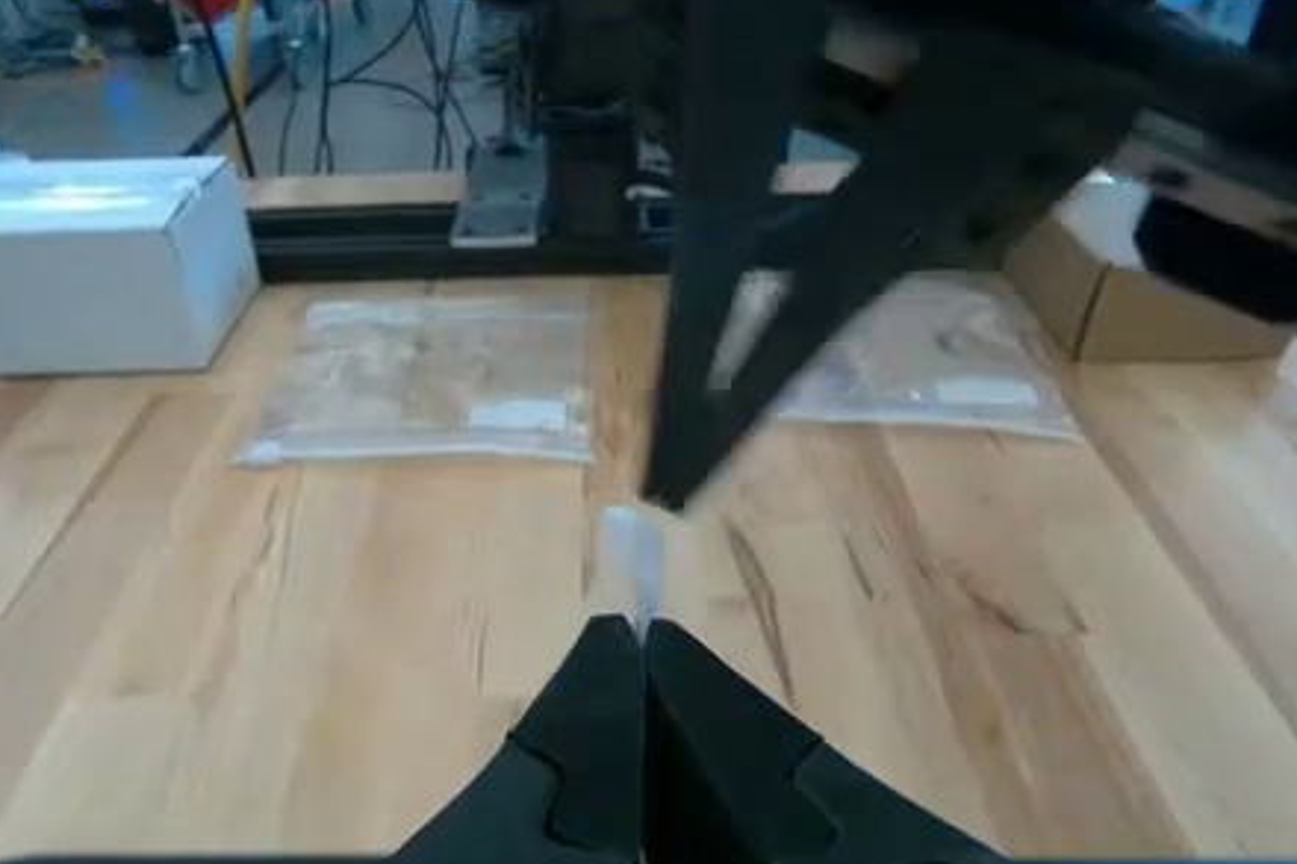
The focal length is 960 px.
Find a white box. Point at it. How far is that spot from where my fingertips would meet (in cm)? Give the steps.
Where the fingertips would meet: pixel (638, 671), depth ≈ 11.0 cm
White box: pixel (66, 263), depth ≈ 45.8 cm
Forward = object depth − fingertip depth = 45.8 − 11.0 = 34.8 cm
Right of the fingertips ≈ -24.3 cm
Down from the fingertips ≈ -13.5 cm
Straight-line distance = √(forward² + right² + down²) = √(34.8² + (-24.3)² + (-13.5)²) = 44.5 cm
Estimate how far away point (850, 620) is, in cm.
33.8
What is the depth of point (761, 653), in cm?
32.9
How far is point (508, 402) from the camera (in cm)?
45.8
